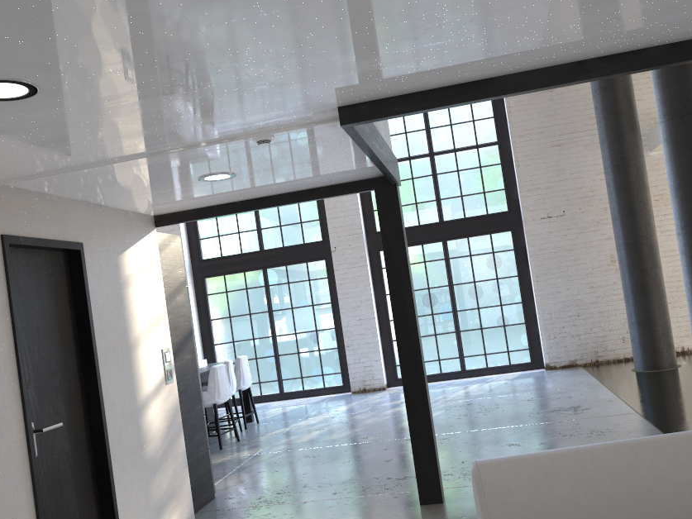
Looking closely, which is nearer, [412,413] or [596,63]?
[596,63]

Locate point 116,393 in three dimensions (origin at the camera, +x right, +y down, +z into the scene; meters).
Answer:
(-1.43, 0.84, 4.56)

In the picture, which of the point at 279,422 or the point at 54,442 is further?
the point at 279,422

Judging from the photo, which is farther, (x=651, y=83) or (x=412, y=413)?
(x=651, y=83)

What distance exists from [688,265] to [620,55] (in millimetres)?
4257

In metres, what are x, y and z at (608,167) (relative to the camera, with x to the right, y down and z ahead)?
(3.49, -1.22, 9.77)

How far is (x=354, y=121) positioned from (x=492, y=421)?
5.19 metres

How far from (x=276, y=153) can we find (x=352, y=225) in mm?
7725

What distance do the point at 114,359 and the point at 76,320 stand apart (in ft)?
1.28

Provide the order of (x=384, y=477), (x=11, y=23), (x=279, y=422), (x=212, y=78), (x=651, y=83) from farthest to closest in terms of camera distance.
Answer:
(x=651, y=83) → (x=279, y=422) → (x=384, y=477) → (x=212, y=78) → (x=11, y=23)

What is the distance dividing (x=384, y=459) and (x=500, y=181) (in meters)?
6.26

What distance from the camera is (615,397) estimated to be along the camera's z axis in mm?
7928

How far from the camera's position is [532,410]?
25.9ft

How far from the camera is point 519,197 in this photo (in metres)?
11.3

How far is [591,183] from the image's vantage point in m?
11.0

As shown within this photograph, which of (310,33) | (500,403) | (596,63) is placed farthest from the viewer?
(500,403)

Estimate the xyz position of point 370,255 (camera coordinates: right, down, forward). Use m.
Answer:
(0.40, -0.06, 11.87)

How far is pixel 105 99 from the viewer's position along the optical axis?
267 centimetres

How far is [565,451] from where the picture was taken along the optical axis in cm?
268

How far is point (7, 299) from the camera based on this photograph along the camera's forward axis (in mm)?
3660

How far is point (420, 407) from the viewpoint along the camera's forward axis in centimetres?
496

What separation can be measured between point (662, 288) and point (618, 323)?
1.48 m

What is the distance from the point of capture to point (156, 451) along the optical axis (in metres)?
4.95
